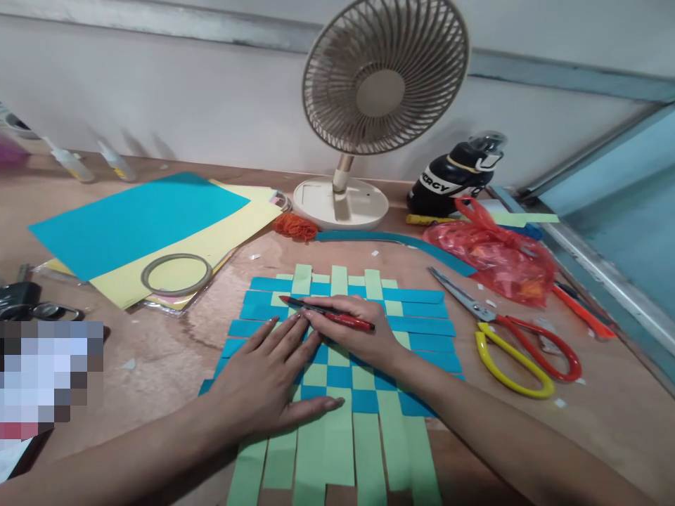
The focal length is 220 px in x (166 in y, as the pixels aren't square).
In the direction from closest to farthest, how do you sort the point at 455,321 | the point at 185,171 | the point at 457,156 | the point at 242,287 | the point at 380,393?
the point at 380,393 → the point at 242,287 → the point at 455,321 → the point at 457,156 → the point at 185,171

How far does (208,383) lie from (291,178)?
1.668ft

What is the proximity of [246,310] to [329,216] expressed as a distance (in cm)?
24.3

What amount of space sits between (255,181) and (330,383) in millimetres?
507

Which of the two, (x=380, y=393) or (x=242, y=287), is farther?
(x=242, y=287)

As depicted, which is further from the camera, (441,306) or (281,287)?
(441,306)

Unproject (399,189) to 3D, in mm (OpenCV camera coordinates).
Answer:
(144, -202, 546)

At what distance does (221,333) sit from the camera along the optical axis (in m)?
0.27

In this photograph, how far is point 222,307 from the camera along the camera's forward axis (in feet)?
0.94

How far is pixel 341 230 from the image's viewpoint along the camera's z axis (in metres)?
0.41

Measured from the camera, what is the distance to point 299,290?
1.069 ft

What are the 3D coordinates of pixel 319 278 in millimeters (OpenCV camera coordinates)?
(-30, 53, 347)

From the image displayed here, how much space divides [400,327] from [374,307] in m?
0.10

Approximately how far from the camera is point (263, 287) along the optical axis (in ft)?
1.04

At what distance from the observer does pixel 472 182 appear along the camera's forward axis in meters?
0.40

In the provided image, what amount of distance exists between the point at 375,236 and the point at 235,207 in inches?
11.01

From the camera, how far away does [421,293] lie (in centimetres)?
36.6

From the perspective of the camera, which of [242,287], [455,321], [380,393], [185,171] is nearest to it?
[380,393]

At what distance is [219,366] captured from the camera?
243 millimetres

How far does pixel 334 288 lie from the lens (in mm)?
341

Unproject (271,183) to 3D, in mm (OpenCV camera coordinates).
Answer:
(-152, -211, 485)

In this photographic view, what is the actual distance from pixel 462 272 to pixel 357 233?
200 millimetres

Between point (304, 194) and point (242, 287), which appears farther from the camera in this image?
point (304, 194)
